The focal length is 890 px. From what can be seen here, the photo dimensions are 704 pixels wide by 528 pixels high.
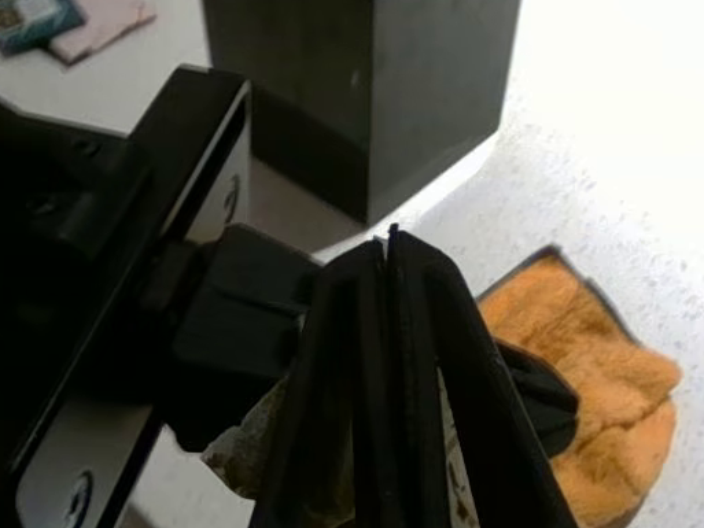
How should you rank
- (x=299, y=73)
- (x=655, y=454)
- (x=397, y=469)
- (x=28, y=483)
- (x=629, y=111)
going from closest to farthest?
1. (x=397, y=469)
2. (x=28, y=483)
3. (x=655, y=454)
4. (x=299, y=73)
5. (x=629, y=111)

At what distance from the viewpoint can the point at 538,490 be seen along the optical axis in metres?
0.089

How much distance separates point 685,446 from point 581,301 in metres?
0.087

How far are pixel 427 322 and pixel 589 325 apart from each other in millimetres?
362

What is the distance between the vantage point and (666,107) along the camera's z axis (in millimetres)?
618

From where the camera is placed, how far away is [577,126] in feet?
1.978

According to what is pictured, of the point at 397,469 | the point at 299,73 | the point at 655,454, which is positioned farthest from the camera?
the point at 299,73

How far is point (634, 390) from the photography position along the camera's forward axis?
425 millimetres

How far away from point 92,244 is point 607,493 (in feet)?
0.974

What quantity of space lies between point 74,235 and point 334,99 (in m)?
0.351

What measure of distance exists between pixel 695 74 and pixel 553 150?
0.135 m

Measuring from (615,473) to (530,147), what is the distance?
26.5cm

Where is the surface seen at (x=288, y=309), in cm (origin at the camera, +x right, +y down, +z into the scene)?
(-1.3, 0.9, 16.5)

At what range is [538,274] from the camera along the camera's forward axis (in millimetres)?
497

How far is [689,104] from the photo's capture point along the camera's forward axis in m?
0.622

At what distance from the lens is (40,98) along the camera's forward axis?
62.8cm

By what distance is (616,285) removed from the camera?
50.5cm

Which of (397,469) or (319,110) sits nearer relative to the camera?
(397,469)

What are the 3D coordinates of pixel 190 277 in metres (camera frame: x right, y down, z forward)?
(-0.031, 0.003, 0.163)

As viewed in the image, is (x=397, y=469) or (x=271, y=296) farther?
(x=271, y=296)

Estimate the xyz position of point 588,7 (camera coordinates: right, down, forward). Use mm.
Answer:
(179, -197, 697)

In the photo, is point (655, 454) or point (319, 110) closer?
point (655, 454)

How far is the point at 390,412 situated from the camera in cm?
9.7
